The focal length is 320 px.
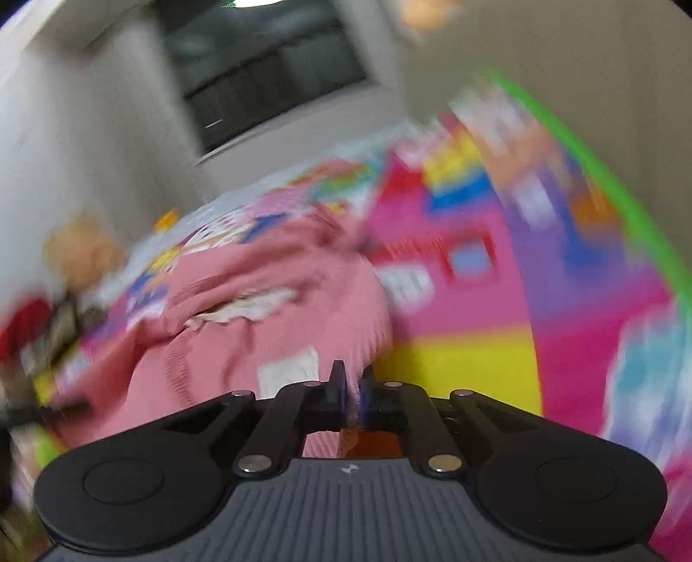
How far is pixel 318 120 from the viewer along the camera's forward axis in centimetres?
190.0

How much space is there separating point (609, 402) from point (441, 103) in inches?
29.37

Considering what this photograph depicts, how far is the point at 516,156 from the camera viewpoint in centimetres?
30.3

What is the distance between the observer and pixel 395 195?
1.523ft

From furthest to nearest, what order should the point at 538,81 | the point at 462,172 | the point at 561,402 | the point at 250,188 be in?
the point at 250,188 > the point at 462,172 > the point at 538,81 > the point at 561,402

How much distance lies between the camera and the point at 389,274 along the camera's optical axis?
0.303 meters

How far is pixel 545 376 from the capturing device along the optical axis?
0.155m

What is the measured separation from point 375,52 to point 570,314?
6.902 feet

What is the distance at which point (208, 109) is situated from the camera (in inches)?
75.12

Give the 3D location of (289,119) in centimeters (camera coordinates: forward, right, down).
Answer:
(190.6, -40.6, -118.2)

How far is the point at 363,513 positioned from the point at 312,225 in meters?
0.334

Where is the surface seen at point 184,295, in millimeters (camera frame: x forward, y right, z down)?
(364, -206, -2)

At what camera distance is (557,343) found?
0.165 meters

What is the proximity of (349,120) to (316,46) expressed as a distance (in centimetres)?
60.9

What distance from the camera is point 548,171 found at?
25.3 centimetres

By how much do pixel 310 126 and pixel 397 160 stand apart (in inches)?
64.01

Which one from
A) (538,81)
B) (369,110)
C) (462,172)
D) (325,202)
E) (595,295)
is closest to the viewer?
(595,295)

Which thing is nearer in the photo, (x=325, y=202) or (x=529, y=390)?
(x=529, y=390)

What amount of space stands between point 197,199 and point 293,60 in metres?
1.212

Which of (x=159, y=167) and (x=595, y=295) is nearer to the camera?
(x=595, y=295)

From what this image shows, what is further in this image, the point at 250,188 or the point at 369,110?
the point at 369,110

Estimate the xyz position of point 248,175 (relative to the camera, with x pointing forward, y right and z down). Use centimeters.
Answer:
(210.2, -72.2, -85.9)

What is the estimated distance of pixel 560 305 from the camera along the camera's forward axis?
0.597ft
